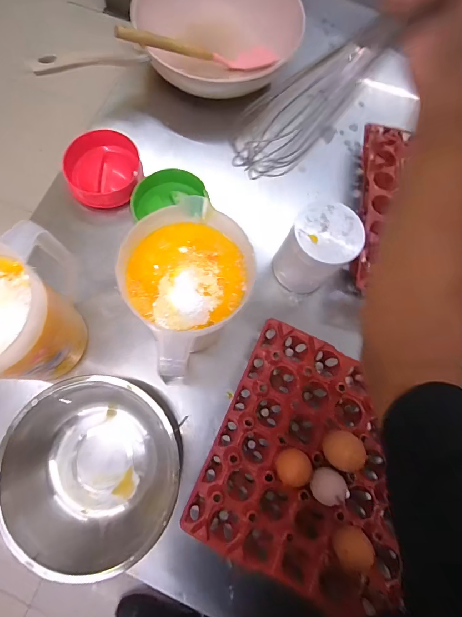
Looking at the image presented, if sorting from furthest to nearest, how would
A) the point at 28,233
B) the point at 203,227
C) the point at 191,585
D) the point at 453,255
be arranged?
the point at 191,585 → the point at 203,227 → the point at 28,233 → the point at 453,255

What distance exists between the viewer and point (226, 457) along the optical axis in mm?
468

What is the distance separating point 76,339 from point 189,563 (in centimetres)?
33.6

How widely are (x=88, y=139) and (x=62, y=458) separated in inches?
19.14

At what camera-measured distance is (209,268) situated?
372 mm

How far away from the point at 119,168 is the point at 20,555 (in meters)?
0.543

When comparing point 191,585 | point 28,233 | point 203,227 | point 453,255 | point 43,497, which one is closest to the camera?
point 453,255

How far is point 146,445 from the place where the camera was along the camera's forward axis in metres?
0.493

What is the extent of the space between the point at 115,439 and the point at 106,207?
0.357m

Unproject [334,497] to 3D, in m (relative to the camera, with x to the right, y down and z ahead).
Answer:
(0.115, 0.215, 0.444)

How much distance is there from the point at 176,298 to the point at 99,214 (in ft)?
1.099

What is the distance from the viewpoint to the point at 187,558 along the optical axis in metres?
0.504

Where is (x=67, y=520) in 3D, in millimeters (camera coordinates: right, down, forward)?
(-206, 261, 445)

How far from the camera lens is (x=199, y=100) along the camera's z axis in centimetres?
62.3

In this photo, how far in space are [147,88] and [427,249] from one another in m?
0.595

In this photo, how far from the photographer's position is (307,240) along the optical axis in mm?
457

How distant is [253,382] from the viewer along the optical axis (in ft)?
1.641

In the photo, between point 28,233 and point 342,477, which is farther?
point 342,477

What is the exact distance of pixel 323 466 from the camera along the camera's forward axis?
0.470 metres

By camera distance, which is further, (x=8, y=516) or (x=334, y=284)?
(x=334, y=284)

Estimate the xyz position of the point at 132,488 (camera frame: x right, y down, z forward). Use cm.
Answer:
(-13.4, 23.6, 48.1)

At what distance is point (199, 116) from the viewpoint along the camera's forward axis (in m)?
0.640

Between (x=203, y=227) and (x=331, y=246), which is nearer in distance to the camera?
(x=203, y=227)
